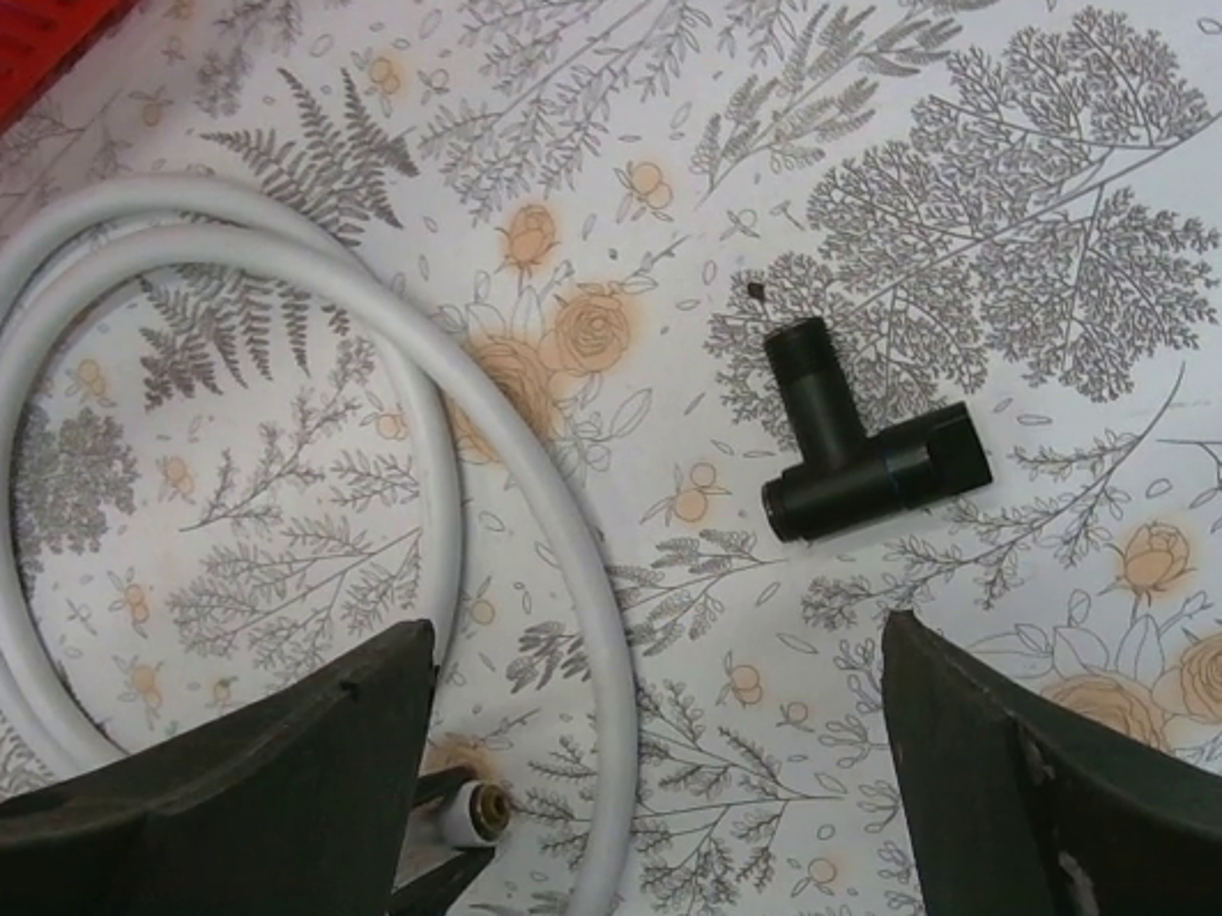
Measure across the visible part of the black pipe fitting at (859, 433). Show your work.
True size: about 6.0 cm
Edge pixels: (825, 323), (885, 516)
Size in the image = sqrt((885 - 825)^2 + (516 - 323)^2) = 202 px
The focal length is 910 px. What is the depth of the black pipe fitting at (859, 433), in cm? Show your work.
Distance = focal length * true size / size in the image = 910 * 6.0 / 202 = 27.0 cm
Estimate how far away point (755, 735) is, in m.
0.301
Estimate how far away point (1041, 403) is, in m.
0.261
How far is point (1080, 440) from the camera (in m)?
0.259
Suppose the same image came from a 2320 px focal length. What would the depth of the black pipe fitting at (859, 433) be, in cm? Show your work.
Distance = focal length * true size / size in the image = 2320 * 6.0 / 202 = 68.9 cm
